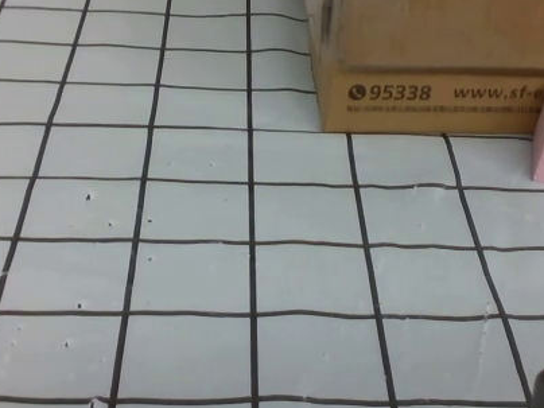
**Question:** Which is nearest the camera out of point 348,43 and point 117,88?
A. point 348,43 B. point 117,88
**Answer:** A

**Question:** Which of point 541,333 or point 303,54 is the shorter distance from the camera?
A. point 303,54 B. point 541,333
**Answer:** B

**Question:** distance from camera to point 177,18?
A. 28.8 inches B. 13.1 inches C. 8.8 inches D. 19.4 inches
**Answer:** D

